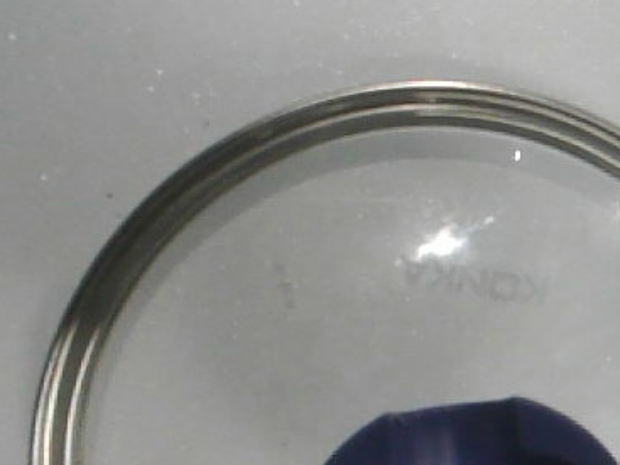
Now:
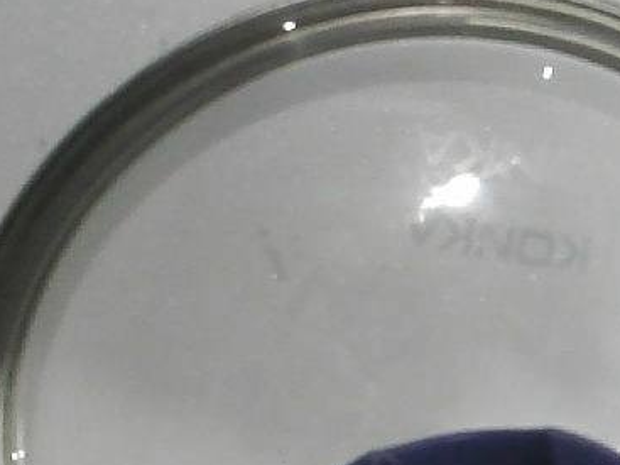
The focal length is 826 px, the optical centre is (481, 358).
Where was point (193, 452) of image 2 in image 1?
[226, 444]
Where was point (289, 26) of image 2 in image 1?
[315, 118]
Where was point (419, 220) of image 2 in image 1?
[412, 264]
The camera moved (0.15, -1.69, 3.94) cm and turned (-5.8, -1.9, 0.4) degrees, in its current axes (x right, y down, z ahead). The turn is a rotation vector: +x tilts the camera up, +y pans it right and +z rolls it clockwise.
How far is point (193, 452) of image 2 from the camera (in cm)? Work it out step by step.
Match in image 1: (226, 444)
Lens distortion: small
With the camera's turn undone = (226, 444) rotated by (5.8, 1.9, -0.4) degrees = (257, 361)
Shift in y = 361 - 452 = -91 px
Pixels from centre = 361 - 358 = 3 px
Depth = (focal length * move down - pixels from centre * move ahead) / shift = (826 * (-1.69) - 3 * 3.94) / (-91) = (-1395.94 - 11.82) / (-91) = -1407.76 / (-91) = 15.5 cm
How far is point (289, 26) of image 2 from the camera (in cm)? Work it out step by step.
Match in image 1: (315, 118)
Lens distortion: small
With the camera's turn undone = (315, 118) rotated by (5.8, 1.9, -0.4) degrees = (336, 27)
Shift in x = 336 - 289 = 47 px
Pixels from centre = 336 - 481 = -145 px
Depth = (focal length * move right - pixels from centre * move ahead) / shift = (826 * 0.15 - (-145) * 3.94) / 47 = (123.9 - (-571.3)) / 47 = 695.2 / 47 = 14.8 cm
